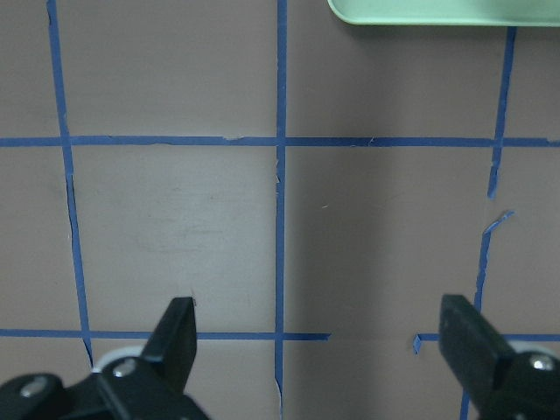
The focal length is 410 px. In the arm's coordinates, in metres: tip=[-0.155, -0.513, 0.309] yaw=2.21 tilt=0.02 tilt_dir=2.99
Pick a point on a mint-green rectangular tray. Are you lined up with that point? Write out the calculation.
Mint-green rectangular tray: pixel (359, 12)
Spot straight below the gripper: (300, 191)
Offset right in the picture ~ 0.062 m
Offset up in the picture ~ 0.182 m
Picture right, in the arm's axes = (cos(yaw), sin(yaw)) = (cos(2.21), sin(2.21)) = (-0.597, 0.803)
Picture up, in the arm's axes = (-sin(yaw), cos(yaw)) = (-0.803, -0.597)
Move = offset right * picture right + offset up * picture up = 0.062 * (-0.597, 0.803) + 0.182 * (-0.803, -0.597) = (-0.183, -0.059) m
Target = tip + move = (-0.155, -0.513) + (-0.183, -0.059) = (-0.338, -0.572) m
Distance to move = sqrt((-0.183)**2 + (-0.059)**2) = 0.192 m
Lined up (within 0.02 m)? 0.192 >= 0.02, so no
